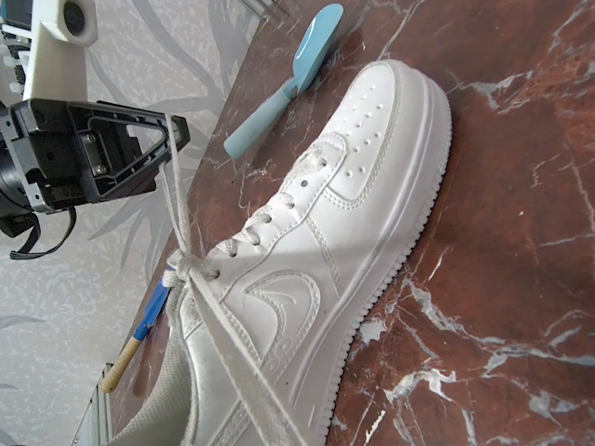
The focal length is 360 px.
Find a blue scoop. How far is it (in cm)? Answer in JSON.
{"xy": [320, 35], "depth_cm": 37.4}
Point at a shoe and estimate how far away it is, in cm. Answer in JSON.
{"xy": [299, 274], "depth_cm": 18.2}
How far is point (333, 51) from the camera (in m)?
0.38
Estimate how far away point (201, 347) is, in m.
0.17
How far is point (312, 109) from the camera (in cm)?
37.4
